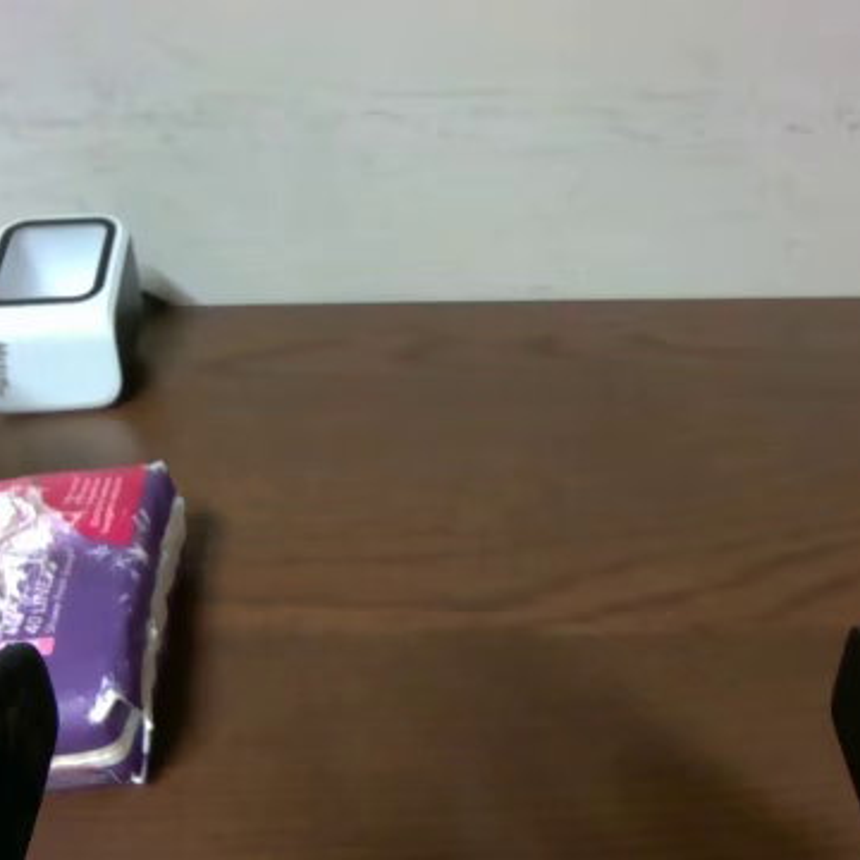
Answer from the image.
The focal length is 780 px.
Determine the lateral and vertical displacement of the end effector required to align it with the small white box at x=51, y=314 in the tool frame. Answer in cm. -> Left 22.2 cm; down 5.5 cm
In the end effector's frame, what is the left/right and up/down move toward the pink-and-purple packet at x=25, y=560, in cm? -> Left 14.1 cm; down 8.2 cm
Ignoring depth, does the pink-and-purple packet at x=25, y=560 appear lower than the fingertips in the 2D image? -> No
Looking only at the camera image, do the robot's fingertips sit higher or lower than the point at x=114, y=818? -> Higher
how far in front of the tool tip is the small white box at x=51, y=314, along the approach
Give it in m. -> Approximately 0.361 m
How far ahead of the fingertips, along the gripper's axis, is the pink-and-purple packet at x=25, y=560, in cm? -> Approximately 15.1 cm
